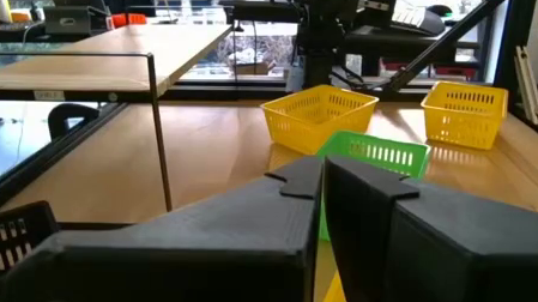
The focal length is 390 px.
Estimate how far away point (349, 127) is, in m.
0.609
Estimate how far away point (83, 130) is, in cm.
65.8
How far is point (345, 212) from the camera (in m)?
0.084
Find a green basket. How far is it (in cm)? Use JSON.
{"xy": [397, 156], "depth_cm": 49.6}
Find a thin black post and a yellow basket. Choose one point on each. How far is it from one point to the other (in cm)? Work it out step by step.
Thin black post: at (149, 59), depth ≈ 34.3 cm
Yellow basket: at (325, 109), depth ≈ 70.6 cm
Difference across the image ≈ 19.7 cm
Depth difference = 70.6 − 34.3 = 36.3 cm
Straight-line distance = √(difference across the image² + depth difference²) = √(19.7² + 36.3²) = 41.3 cm
